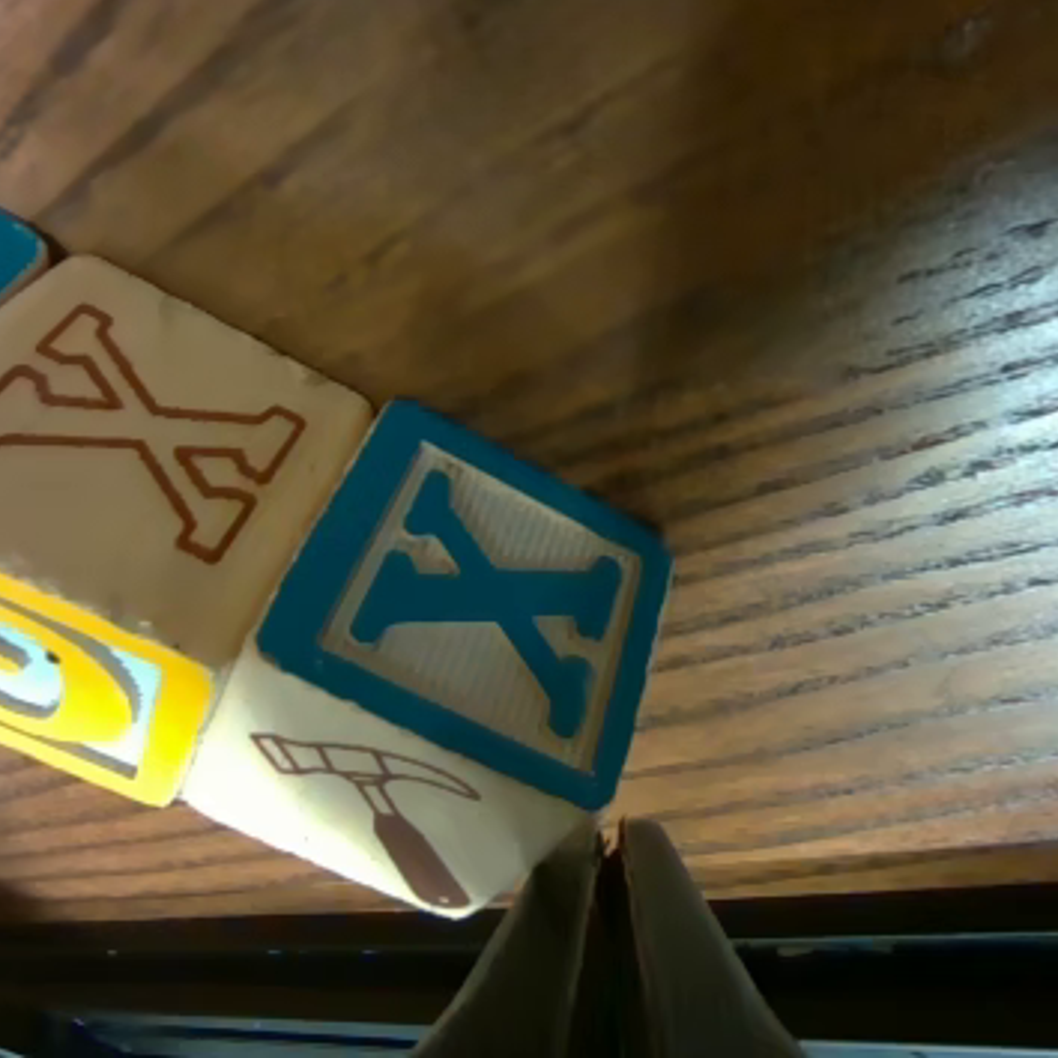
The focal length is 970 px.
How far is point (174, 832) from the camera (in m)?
0.175
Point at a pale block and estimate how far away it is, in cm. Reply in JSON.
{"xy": [413, 754], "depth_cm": 7.4}
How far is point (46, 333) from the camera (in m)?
0.078
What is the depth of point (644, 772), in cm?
12.3
